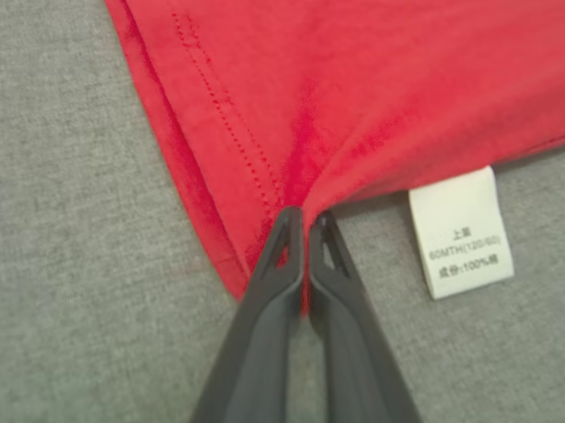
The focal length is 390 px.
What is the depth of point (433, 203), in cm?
10.8
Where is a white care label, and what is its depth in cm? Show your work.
Location: (460, 243)
Edges: (448, 179), (473, 288)
Apparent size = √((473 − 448)² + (288 − 179)²) = 112 px
Real size ≈ 3.1 cm
Depth = focal length × real size ÷ apparent size = 390 × 3.1 ÷ 112 = 10.8 cm
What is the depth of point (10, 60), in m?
0.121
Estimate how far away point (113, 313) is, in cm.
9.3
